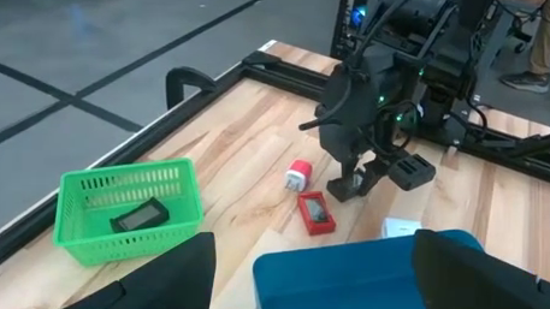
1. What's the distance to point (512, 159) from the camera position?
approximately 0.641 m
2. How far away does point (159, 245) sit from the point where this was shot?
approximately 0.442 m
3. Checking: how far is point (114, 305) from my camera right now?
approximately 0.063 m
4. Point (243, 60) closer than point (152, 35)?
yes
